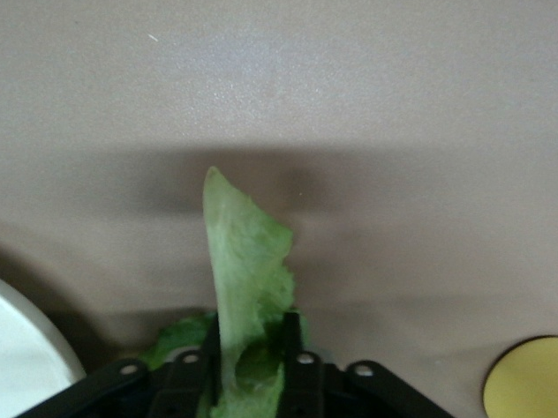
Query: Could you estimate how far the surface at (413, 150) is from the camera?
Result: It's about 14.8 cm away.
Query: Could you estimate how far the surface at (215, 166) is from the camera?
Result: It's about 14.8 cm away.
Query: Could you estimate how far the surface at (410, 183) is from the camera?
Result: It's about 15.1 cm away.
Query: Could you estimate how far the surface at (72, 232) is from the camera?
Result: It's about 15.3 cm away.
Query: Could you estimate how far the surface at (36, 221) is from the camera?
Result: It's about 15.2 cm away.
